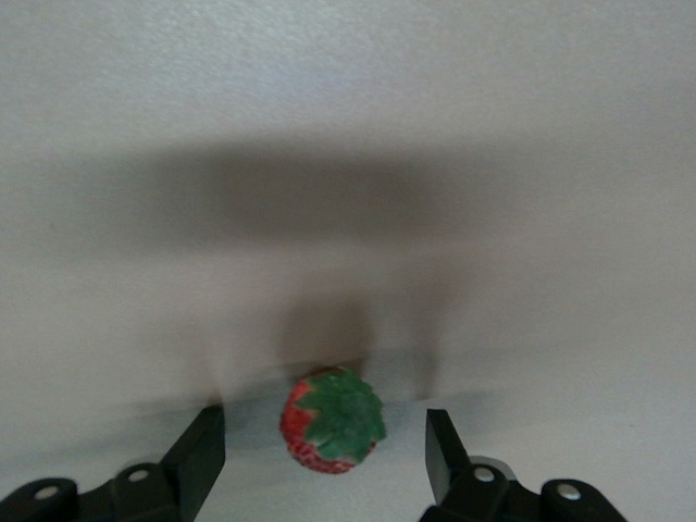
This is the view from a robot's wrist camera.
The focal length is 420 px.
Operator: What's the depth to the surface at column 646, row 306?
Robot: 5.8 inches.
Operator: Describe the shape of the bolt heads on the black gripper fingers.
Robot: The bolt heads are round.
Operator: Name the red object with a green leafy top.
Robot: It is a strawberry, possibly a toy one.
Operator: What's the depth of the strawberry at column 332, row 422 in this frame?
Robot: 4.9 inches.
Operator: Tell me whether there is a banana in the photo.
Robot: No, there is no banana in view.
